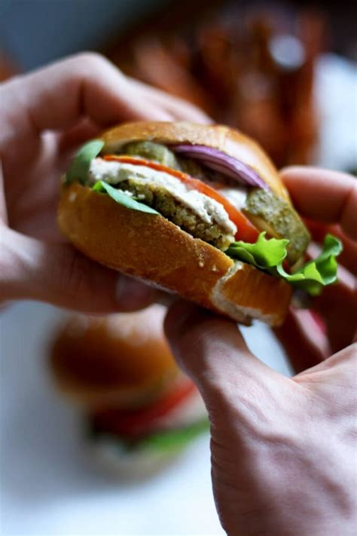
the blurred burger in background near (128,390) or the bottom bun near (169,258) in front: the bottom bun
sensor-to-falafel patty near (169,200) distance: 30.6 cm
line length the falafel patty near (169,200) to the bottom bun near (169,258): 2.1 cm
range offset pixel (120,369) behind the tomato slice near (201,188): 17.8 cm
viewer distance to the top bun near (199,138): 32.0 cm
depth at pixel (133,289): 36.2 cm
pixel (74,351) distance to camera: 49.7 cm
